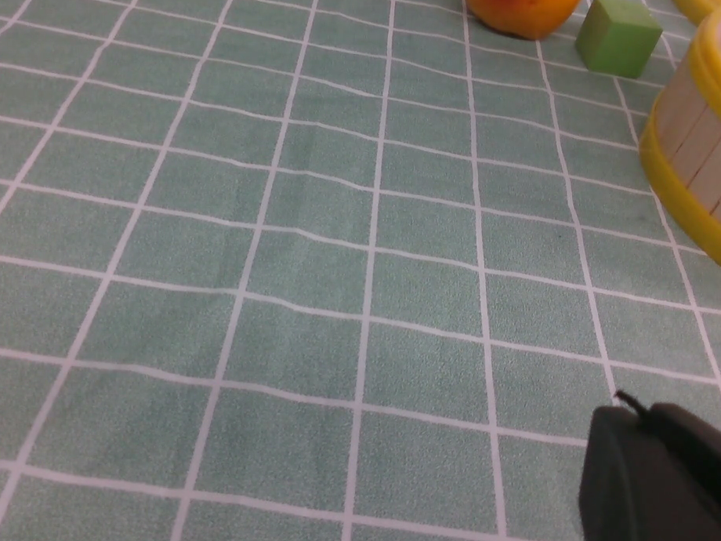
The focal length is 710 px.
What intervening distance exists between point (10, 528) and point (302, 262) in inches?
5.35

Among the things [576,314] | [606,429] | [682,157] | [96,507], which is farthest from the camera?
[682,157]

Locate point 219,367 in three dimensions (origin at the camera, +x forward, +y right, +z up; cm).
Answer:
(23.5, -4.7, -3.2)

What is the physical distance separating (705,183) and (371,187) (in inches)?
6.19

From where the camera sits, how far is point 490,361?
26.3 cm

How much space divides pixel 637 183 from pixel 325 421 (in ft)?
0.769

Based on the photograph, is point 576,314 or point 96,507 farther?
point 576,314

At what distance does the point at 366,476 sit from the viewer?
21.8cm

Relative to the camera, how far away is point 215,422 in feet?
0.722

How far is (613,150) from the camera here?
395mm

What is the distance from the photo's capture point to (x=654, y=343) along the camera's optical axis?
0.291 meters

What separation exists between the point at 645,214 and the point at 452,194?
10.2 cm

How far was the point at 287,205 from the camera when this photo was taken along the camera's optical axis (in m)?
0.302

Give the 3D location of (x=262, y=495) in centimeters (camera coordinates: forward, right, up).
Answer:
(20.7, -2.9, -6.6)

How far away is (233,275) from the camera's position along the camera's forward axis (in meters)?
0.267

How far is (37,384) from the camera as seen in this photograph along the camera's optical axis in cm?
21.7

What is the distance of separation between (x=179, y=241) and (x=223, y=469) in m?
0.099

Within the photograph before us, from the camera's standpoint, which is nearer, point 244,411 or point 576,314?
point 244,411

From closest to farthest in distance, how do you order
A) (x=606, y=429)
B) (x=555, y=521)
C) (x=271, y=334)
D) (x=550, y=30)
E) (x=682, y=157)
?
(x=606, y=429)
(x=555, y=521)
(x=271, y=334)
(x=682, y=157)
(x=550, y=30)

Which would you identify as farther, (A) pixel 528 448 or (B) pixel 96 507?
(A) pixel 528 448

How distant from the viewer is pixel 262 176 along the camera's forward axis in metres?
0.313

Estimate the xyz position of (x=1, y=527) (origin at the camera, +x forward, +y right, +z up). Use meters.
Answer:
(0.186, -0.094, -0.067)

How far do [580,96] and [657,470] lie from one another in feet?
1.229
